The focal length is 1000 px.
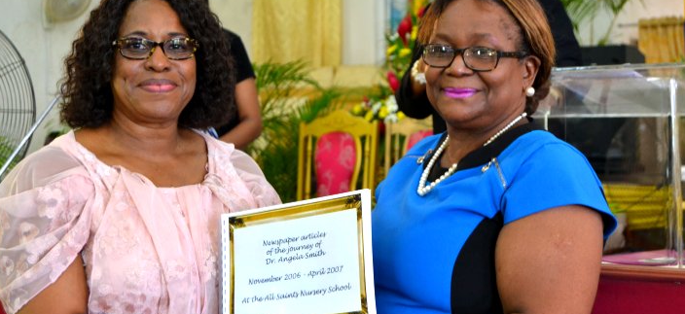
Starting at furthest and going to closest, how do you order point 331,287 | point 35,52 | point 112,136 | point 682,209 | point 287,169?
point 35,52 > point 287,169 > point 682,209 > point 112,136 > point 331,287

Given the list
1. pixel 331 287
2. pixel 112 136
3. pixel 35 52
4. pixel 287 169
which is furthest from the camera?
pixel 35 52

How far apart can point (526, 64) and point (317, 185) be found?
197 inches

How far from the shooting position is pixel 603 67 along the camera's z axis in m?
3.14

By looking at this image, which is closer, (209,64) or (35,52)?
(209,64)

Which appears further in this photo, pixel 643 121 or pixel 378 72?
pixel 378 72

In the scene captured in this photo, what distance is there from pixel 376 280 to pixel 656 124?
1.68 meters

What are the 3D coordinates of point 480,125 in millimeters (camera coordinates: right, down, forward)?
(278, -63, 2016)

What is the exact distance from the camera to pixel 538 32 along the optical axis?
1947 millimetres

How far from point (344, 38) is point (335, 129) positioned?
1997 millimetres

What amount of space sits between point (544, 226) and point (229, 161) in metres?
0.89

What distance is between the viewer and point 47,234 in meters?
2.01

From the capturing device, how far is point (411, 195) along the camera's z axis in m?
2.06

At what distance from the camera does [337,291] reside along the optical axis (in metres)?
1.89

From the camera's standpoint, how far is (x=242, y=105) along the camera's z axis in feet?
13.8

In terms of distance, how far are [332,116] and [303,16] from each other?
79.0 inches

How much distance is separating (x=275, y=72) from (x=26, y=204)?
4736 millimetres

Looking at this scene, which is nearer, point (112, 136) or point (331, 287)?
point (331, 287)

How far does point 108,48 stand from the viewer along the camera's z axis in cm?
221

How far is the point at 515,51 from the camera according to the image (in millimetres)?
1940

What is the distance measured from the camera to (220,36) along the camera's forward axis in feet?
7.88

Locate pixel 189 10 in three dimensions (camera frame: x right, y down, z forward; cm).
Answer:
(-35, -34, 229)

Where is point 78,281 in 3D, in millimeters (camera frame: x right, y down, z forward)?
(-536, 253, 2018)
